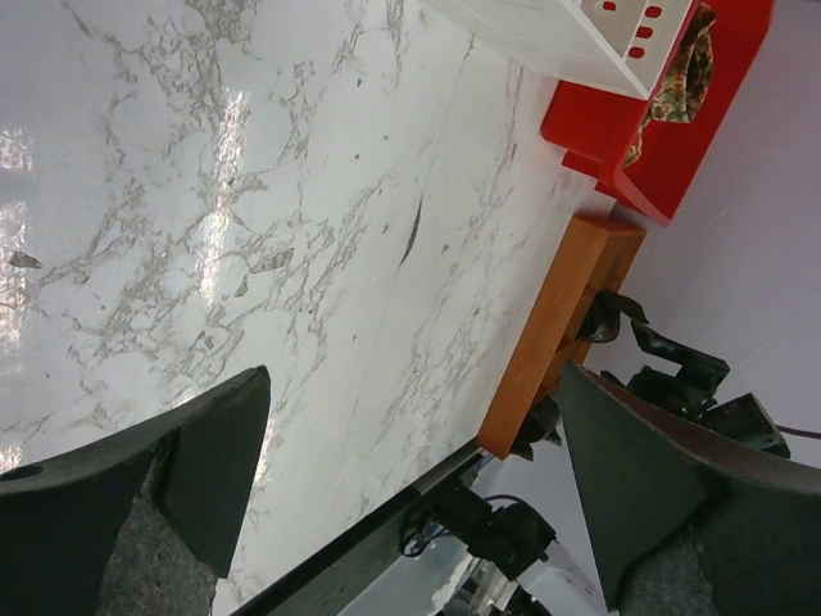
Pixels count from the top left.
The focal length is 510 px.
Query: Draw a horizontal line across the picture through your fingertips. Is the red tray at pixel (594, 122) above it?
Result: Yes.
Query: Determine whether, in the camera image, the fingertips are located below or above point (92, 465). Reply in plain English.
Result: The fingertips appear above point (92, 465) in the camera image.
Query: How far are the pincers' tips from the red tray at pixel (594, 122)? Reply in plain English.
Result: Around 32.9 cm, I'd say.
